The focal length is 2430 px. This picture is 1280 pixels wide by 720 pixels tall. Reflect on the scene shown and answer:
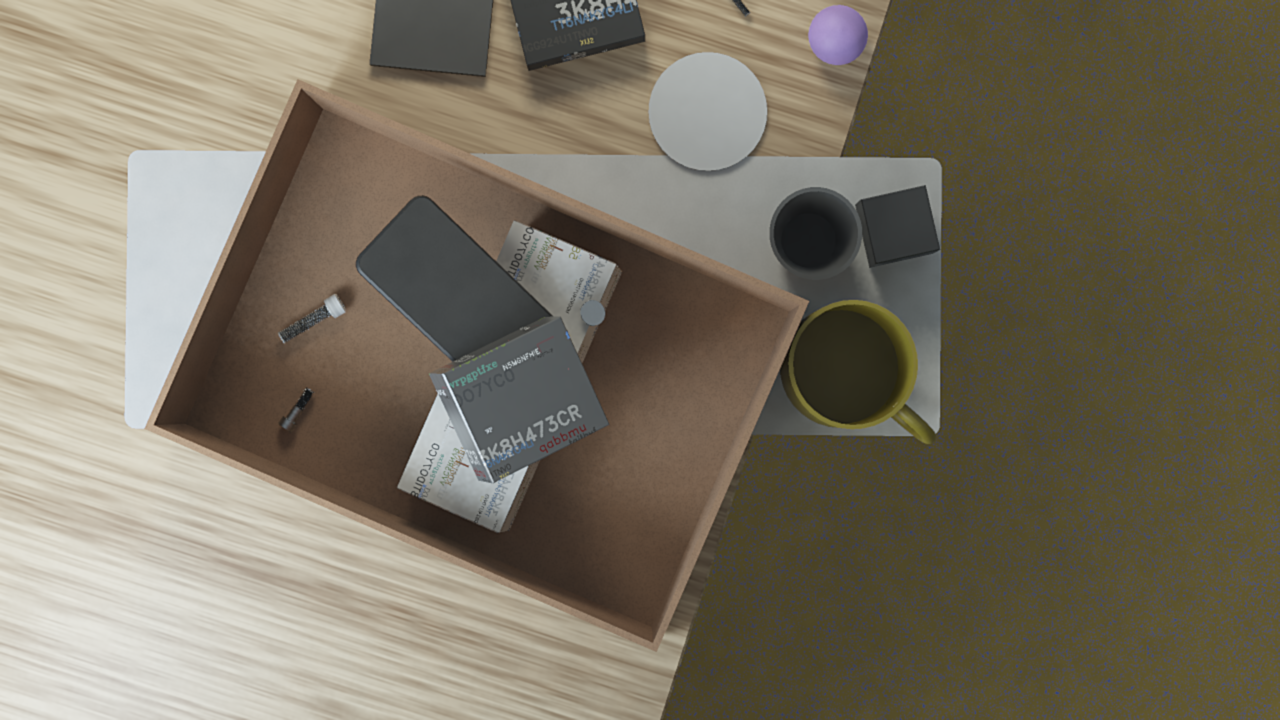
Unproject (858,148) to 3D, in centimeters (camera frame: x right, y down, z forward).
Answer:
(22.1, -21.4, 246.2)

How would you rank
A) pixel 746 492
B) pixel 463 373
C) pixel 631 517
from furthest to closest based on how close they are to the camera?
pixel 746 492 → pixel 631 517 → pixel 463 373

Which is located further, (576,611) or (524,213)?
(524,213)

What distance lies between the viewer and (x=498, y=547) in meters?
1.767

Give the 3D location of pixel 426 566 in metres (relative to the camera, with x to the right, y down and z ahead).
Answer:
(-0.156, 0.150, 1.770)

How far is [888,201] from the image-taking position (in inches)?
68.01

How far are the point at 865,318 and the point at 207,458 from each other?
1.608 ft

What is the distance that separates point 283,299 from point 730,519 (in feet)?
2.612

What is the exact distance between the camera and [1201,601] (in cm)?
245.3

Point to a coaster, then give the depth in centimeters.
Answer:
[707,111], 177.2 centimeters

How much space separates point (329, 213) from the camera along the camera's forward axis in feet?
5.812

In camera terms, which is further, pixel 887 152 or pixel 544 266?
pixel 887 152

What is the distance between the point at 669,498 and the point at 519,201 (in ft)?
0.795

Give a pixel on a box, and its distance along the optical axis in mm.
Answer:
[519,399], 1642 mm

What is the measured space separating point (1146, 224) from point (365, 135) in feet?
3.253

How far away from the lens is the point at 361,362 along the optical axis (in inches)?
69.66

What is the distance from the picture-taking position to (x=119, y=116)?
1.776 metres

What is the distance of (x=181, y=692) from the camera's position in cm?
176.8

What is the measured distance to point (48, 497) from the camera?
177.0cm
